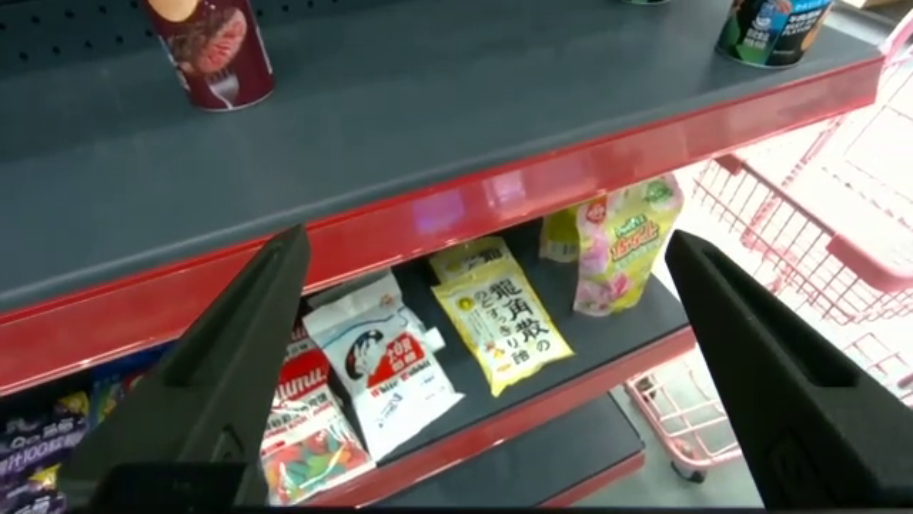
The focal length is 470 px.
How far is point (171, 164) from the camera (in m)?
0.305
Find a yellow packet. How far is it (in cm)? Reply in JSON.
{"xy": [515, 341], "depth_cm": 65.7}
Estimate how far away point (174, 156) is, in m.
0.311
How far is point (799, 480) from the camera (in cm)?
8.0
